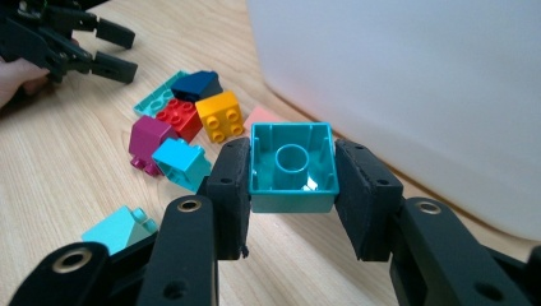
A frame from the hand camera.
Q1. Does the dark blue brick at (197, 83) or the spot at (361, 100) sit farther from the camera?
A1. dark blue brick at (197, 83)

Q2. Let me know the depth of the pale teal sloped brick at (118, 230). Give it in centimeters. Leave out the unit.
A2. 15.9

Q3. distance camera the spot at (421, 100)
Give it in centimeters. Leave out the unit.
A3. 13.3

Q4. Let me know the depth of the spot at (119, 249). Give it in centimeters. Leave out the unit.
A4. 15.0

Q5. what is distance of the spot at (281, 236) to the camera
Give it in centimeters. Leave out the unit.
A5. 17.7

Q6. Report the depth value at the spot at (129, 184). Give it in centimeters. Leave out the unit.
A6. 21.9

